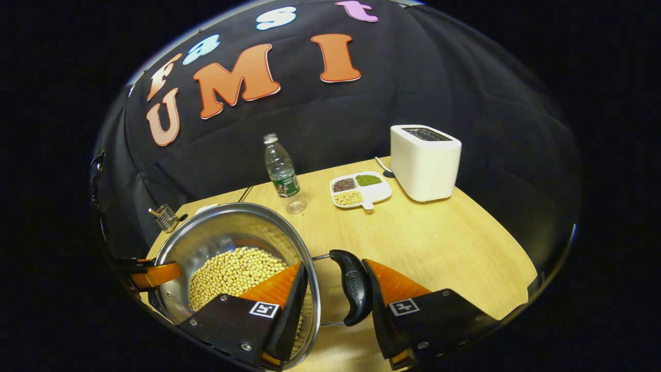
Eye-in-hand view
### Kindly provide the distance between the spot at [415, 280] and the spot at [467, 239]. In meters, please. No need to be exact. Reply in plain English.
The spot at [467, 239] lies at a distance from the spot at [415, 280] of about 0.14 m.

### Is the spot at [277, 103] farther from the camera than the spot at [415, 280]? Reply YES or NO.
YES

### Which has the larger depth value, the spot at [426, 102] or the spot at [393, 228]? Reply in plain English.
Of the pair the spot at [426, 102] and the spot at [393, 228], the one farther out is the spot at [426, 102].

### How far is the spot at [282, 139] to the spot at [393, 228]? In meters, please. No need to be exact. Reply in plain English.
As the crow flies, the spot at [282, 139] to the spot at [393, 228] is 0.54 m.

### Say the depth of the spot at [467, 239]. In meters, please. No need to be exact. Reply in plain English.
Looking through the camera, the spot at [467, 239] is about 0.22 m away.

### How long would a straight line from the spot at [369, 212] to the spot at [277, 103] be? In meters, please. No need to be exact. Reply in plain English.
From the spot at [369, 212] to the spot at [277, 103] it is 0.53 m.

